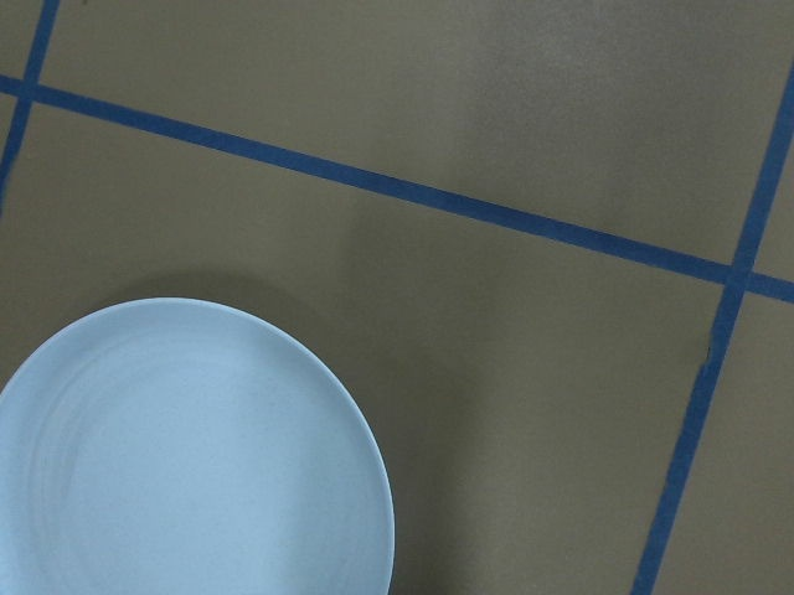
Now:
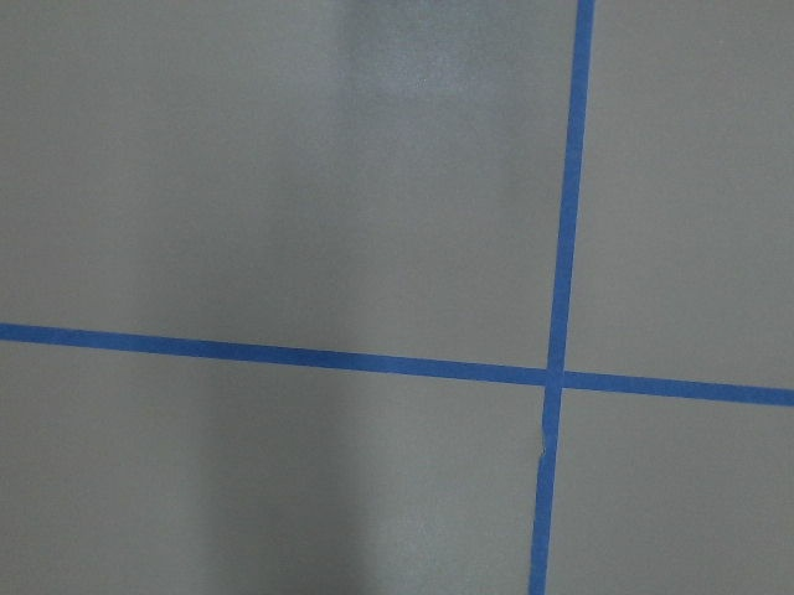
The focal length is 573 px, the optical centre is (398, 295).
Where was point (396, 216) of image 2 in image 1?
[590, 64]
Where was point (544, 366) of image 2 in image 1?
[729, 261]
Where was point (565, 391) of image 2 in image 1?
[747, 294]
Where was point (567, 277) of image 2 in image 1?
[778, 164]
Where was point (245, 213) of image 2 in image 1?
[423, 37]
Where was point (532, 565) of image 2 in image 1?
[667, 482]
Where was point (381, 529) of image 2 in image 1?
[504, 404]
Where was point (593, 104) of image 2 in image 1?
out of view
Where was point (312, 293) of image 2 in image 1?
[479, 134]
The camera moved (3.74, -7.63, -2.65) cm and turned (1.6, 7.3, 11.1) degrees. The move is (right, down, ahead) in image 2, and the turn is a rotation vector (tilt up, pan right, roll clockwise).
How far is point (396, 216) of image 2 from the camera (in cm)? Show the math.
Match in image 1: (590, 64)
Lens distortion: small
Corrected for the turn = (590, 64) rotated by (-1.6, -7.3, -11.1) degrees = (467, 64)
Shift in y = 64 - 216 = -152 px
Pixels from centre = 64 - 295 = -231 px
Depth = (focal length * move down - pixels from centre * move ahead) / shift = (573 * (-7.63) - (-231) * (-2.65)) / (-152) = (-4371.99 - 612.15) / (-152) = -4984.14 / (-152) = 32.8 cm
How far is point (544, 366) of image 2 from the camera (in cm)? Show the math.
Match in image 1: (729, 261)
Lens distortion: small
Corrected for the turn = (729, 261) rotated by (-1.6, -7.3, -11.1) degrees = (627, 226)
Shift in y = 226 - 366 = -140 px
Pixels from centre = 226 - 295 = -69 px
Depth = (focal length * move down - pixels from centre * move ahead) / shift = (573 * (-7.63) - (-69) * (-2.65)) / (-140) = (-4371.99 - 182.85) / (-140) = -4554.84 / (-140) = 32.5 cm
